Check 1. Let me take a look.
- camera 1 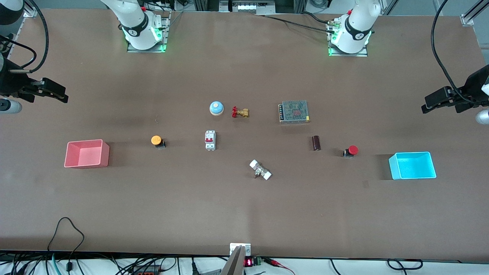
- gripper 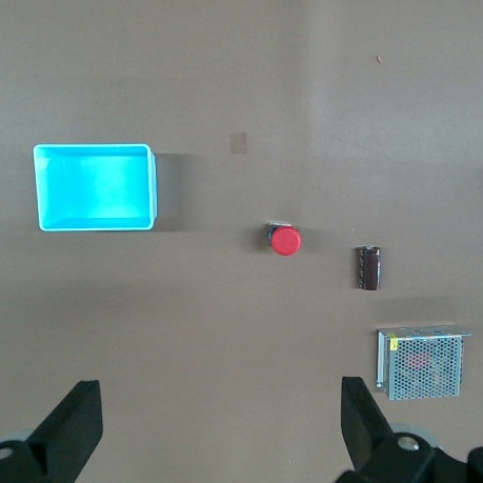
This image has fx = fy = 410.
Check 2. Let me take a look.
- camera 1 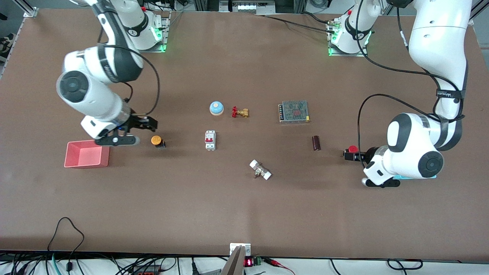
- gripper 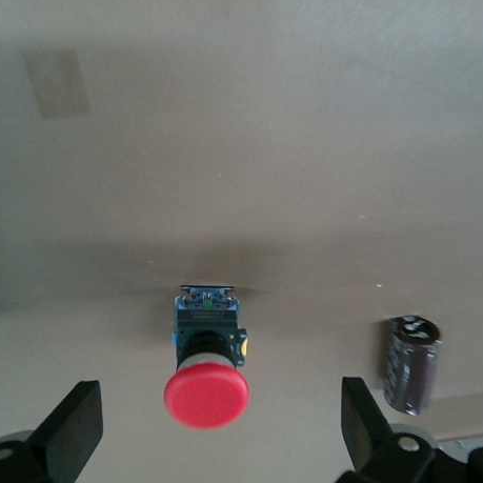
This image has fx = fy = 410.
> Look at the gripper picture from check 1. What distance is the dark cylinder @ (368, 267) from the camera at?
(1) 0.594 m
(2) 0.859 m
(1)
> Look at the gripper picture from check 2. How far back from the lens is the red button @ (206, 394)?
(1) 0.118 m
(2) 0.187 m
(2)
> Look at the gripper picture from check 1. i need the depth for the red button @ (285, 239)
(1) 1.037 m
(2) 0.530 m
(2)
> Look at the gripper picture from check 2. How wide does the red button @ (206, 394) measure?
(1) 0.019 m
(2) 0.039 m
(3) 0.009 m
(2)
